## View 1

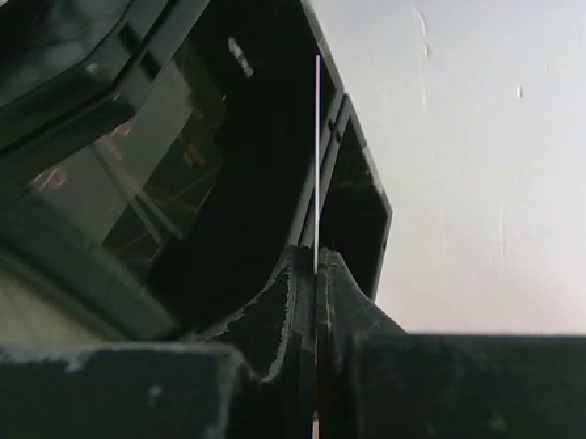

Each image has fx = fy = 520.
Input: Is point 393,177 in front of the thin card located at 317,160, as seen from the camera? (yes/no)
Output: No
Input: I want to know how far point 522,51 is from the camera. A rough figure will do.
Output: 36 centimeters
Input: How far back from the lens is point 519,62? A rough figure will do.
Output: 36 centimeters
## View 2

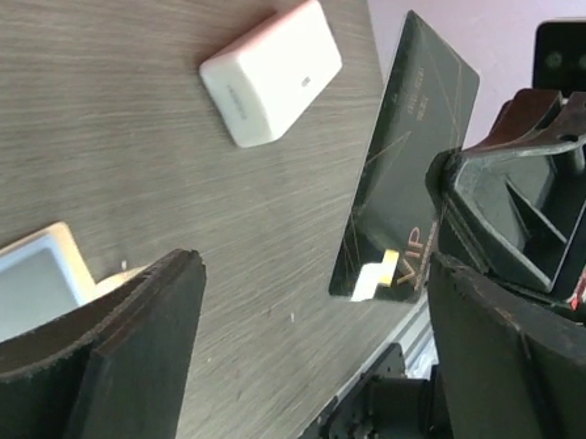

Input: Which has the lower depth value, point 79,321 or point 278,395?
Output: Point 79,321
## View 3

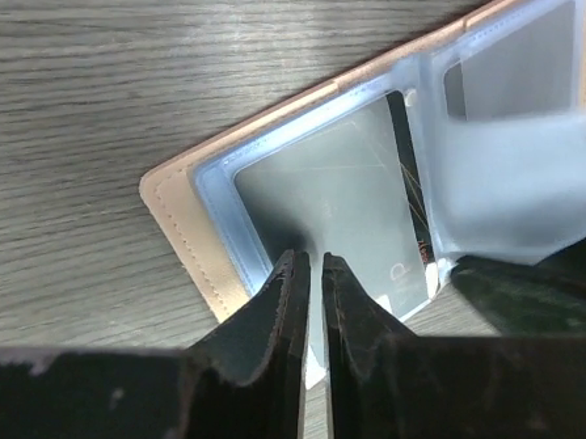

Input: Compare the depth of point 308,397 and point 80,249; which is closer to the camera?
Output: Point 80,249
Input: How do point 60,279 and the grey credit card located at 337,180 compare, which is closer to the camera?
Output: Point 60,279
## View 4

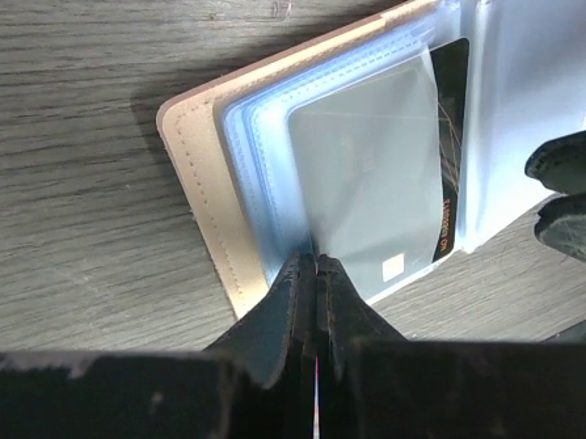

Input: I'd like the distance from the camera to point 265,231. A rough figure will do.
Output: 14 centimeters
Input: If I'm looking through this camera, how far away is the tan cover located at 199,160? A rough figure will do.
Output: 12 centimeters
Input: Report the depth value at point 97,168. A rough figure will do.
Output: 11 centimeters
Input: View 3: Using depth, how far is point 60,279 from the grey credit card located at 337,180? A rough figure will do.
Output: 8 centimeters
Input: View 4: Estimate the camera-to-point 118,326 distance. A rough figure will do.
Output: 14 centimeters
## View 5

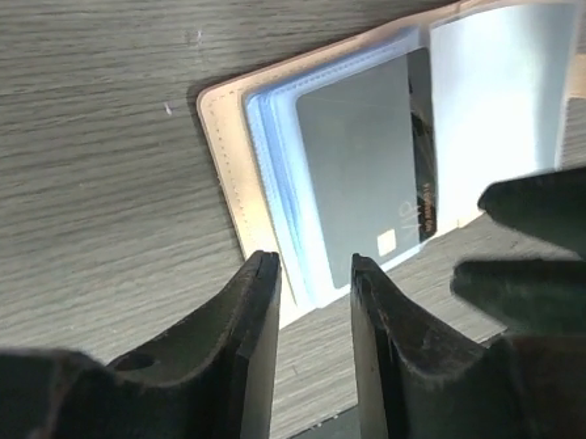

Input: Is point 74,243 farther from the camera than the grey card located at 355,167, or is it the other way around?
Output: The grey card located at 355,167
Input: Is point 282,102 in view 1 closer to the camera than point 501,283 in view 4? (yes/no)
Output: No
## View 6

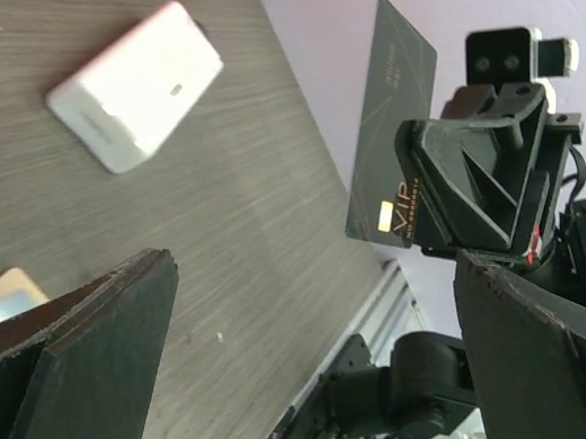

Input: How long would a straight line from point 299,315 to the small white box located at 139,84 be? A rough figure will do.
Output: 28 centimeters
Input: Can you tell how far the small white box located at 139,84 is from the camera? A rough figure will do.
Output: 38 centimeters
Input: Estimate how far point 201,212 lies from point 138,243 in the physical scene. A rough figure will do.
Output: 8 centimeters
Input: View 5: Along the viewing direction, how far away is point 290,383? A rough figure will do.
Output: 24 centimeters
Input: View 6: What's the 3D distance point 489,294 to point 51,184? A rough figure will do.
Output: 32 centimeters
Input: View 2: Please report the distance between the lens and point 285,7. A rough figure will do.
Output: 52 centimeters
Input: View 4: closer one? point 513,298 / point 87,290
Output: Point 87,290
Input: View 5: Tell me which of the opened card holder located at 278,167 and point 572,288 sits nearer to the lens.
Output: Point 572,288
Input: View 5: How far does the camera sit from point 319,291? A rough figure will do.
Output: 21 centimeters
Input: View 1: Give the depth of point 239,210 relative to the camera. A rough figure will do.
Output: 26 centimeters
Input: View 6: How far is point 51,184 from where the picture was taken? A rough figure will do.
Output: 35 centimeters
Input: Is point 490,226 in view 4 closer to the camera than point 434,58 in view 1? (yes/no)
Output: Yes
